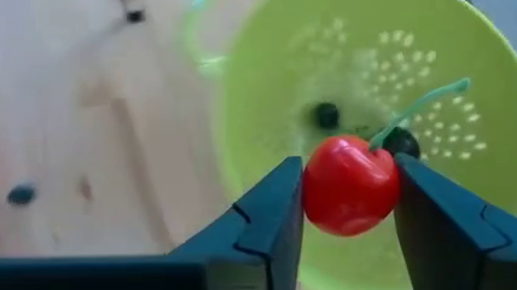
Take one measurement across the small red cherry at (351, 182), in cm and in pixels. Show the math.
Physical size ≈ 2.5 cm
Edge pixels: (351, 135), (351, 236)
Size in pixels = 236 - 135 = 101 px
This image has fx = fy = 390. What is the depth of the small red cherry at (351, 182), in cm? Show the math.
Depth = focal length * physical size / size in pixels = 390 * 2.5 / 101 = 9.7 cm
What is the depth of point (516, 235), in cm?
6.3
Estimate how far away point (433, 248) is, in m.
0.08
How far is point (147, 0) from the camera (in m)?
0.38
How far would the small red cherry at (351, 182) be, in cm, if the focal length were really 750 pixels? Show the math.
Depth = focal length * physical size / size in pixels = 750 * 2.5 / 101 = 18.6 cm
